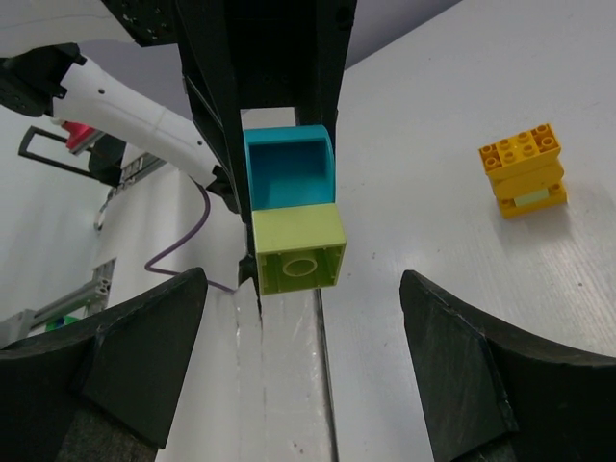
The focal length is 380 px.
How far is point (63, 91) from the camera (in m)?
0.404
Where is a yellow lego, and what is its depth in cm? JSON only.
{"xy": [523, 167], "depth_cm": 34.4}
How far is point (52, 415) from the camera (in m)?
0.064
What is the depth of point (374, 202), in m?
0.531
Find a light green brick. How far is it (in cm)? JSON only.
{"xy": [300, 241], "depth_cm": 13.2}
